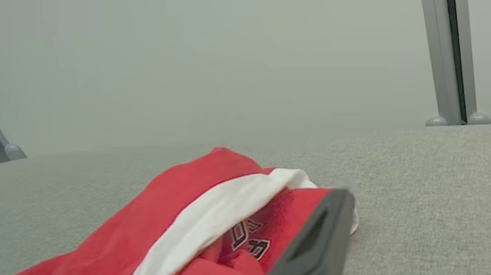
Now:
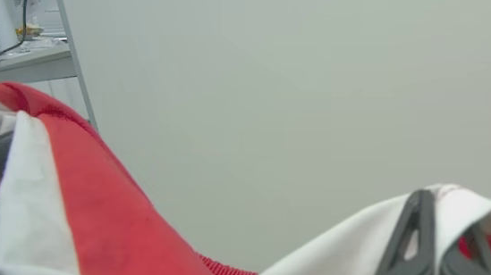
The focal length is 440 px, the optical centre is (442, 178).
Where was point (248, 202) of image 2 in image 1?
[106, 32]
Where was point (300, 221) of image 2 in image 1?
[170, 40]
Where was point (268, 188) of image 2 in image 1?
[125, 10]
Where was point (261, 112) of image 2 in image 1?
out of view
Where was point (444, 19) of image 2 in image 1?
out of view
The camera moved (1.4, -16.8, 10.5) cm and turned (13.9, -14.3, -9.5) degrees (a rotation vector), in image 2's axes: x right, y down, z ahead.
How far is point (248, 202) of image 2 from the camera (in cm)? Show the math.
Same point in image 1: (106, 32)
Lens distortion: too large to triangulate
Estimated depth ≈ 79.0 cm
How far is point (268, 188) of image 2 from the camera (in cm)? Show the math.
Same point in image 1: (125, 10)
Lens distortion: too large to triangulate
Estimated depth ≈ 75.6 cm
